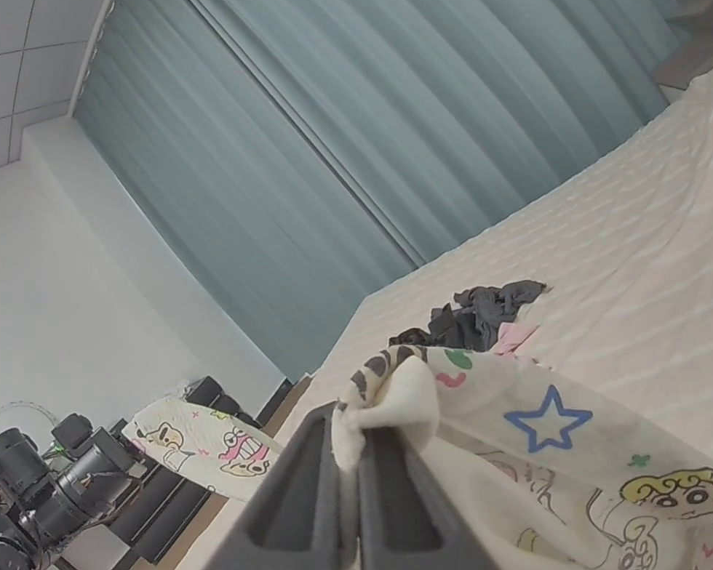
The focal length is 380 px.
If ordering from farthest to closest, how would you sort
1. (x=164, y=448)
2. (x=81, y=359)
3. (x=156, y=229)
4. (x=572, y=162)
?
(x=156, y=229) → (x=81, y=359) → (x=572, y=162) → (x=164, y=448)

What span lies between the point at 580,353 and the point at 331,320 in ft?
6.241

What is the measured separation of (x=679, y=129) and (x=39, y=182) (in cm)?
378.6

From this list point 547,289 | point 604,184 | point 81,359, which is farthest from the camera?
point 81,359

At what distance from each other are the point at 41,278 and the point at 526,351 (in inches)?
118.36

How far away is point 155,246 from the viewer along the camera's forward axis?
2656 mm

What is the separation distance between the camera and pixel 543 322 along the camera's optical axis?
0.789 meters

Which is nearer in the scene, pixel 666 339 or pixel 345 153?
pixel 666 339

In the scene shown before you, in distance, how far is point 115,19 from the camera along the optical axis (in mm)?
1803

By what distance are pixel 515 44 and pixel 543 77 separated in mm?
173

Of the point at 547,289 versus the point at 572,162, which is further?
the point at 572,162

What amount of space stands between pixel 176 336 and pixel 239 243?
33.39 inches

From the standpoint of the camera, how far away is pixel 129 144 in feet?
7.679

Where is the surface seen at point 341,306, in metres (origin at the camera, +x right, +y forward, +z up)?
(-0.091, 2.340, -0.134)

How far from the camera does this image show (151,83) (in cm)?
197.5

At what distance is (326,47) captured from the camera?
59.01 inches

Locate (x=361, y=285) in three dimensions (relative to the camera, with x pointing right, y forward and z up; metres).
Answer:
(0.028, 2.187, -0.003)

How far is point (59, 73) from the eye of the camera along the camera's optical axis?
6.410ft

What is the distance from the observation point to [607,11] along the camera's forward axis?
107.1cm

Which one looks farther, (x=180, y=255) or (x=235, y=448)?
(x=180, y=255)

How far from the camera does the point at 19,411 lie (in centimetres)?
187.0

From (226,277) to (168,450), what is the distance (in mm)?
2453

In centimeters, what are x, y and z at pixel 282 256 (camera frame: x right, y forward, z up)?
(-45.7, 230.6, 17.2)
